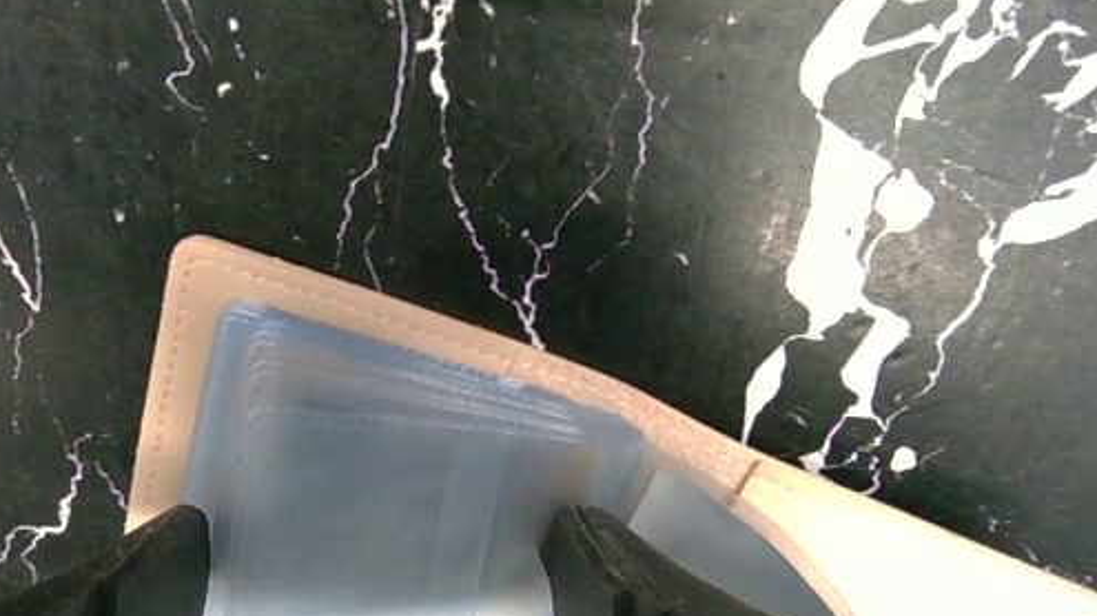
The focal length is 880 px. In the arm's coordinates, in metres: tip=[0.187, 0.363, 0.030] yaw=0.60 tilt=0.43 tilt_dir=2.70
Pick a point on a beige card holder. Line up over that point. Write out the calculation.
Beige card holder: at (929, 603)
Where the gripper would land: (381, 519)
Gap right in the picture: about 0.091 m
Gap up in the picture: about -0.004 m
Picture right, in the arm's axes = (cos(yaw), sin(yaw)) = (cos(0.60), sin(0.60)) = (0.825, 0.565)
Picture up, in the arm's axes = (-sin(yaw), cos(yaw)) = (-0.565, 0.825)
Move = gap right * picture right + gap up * picture up = 0.091 * (0.825, 0.565) + (-0.004) * (-0.565, 0.825) = (0.077, 0.048) m
New position = tip + move = (0.187, 0.363) + (0.077, 0.048) = (0.264, 0.411) m
Distance to move = sqrt(0.077^2 + 0.048^2) = 0.091 m
Already lined up (within 0.02 m)? 0.091 >= 0.02, so no
